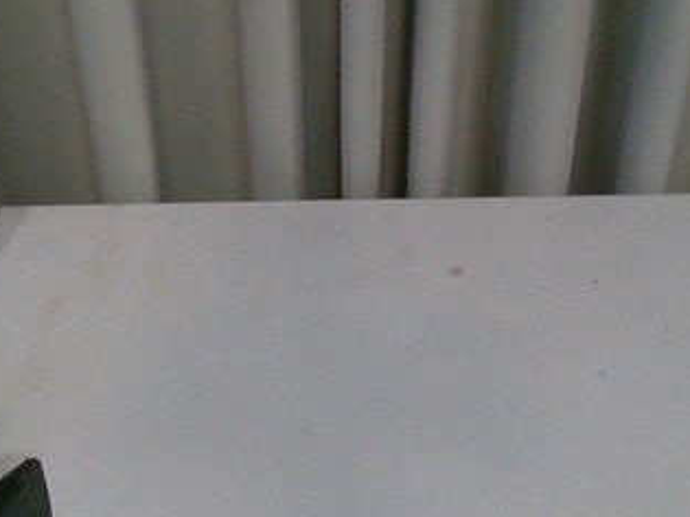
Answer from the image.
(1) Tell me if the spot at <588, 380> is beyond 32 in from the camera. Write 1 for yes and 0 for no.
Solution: 0
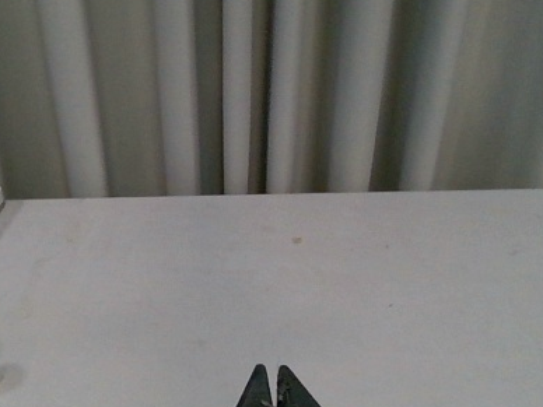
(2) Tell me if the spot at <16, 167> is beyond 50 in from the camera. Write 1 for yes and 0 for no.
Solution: 0
